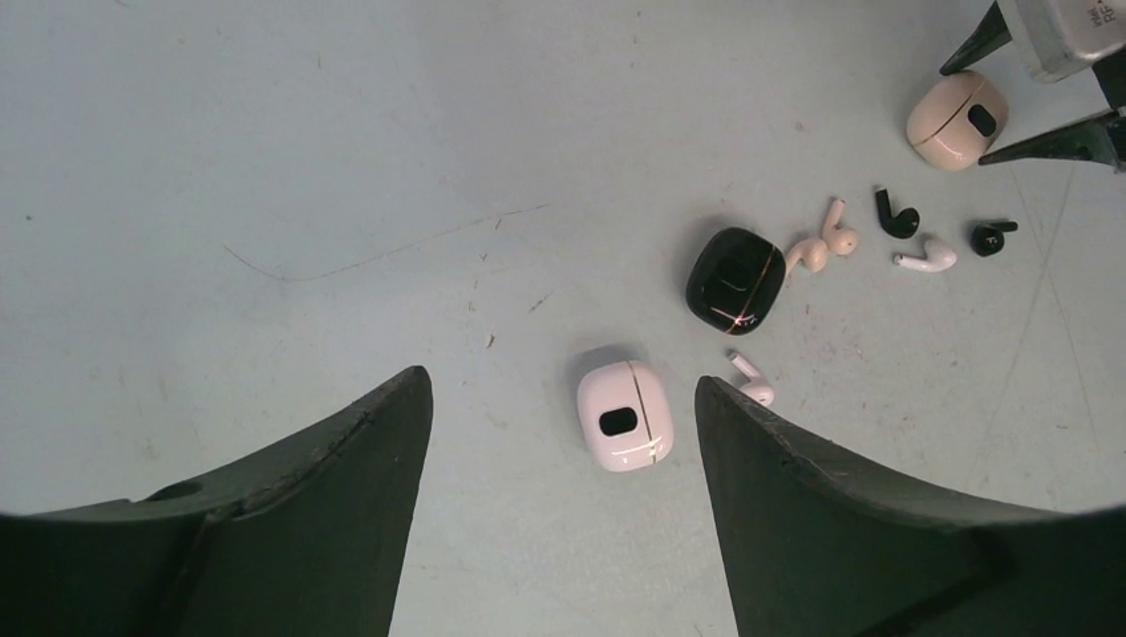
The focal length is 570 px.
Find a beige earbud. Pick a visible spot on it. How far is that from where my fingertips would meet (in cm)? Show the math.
Where the fingertips would meet: pixel (557, 388), depth ≈ 14.9 cm
Beige earbud: pixel (842, 238), depth ≈ 31.1 cm
Forward = object depth - fingertip depth = 31.1 - 14.9 = 16.2 cm
Right of the fingertips ≈ 15.3 cm
Down from the fingertips ≈ -6.3 cm
Distance = √(forward² + right² + down²) = √(16.2² + 15.3² + (-6.3)²) = 23.2 cm
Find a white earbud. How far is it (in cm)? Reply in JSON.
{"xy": [940, 259], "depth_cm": 31.5}
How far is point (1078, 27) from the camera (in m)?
0.175
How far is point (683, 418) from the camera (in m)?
0.307
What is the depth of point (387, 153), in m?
0.300
